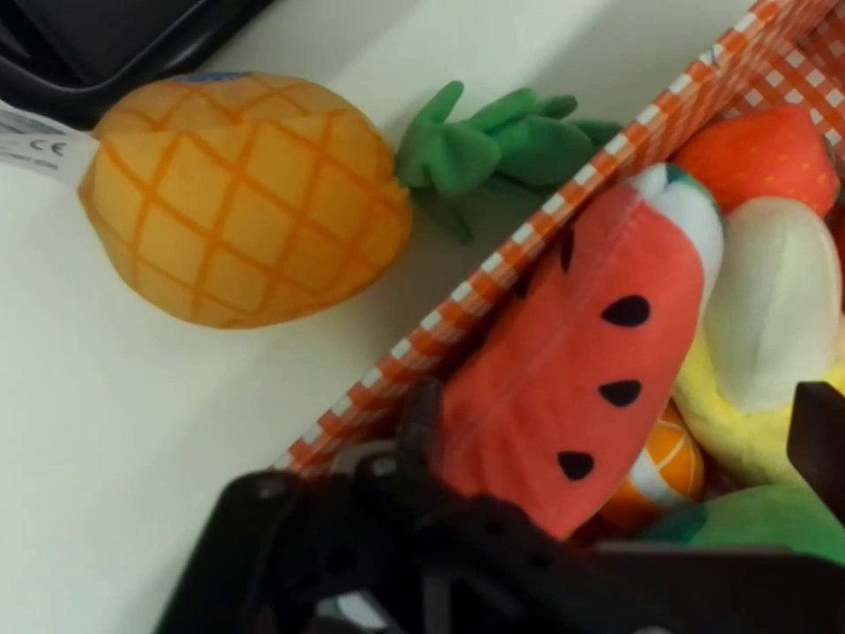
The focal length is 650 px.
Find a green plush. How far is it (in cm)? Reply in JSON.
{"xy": [516, 148], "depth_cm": 20.5}
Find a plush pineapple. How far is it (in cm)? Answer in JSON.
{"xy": [246, 196], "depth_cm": 17.6}
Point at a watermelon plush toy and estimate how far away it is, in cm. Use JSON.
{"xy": [554, 397], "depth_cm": 15.6}
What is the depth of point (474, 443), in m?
0.162
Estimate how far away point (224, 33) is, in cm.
22.5
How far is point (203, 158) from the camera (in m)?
0.174
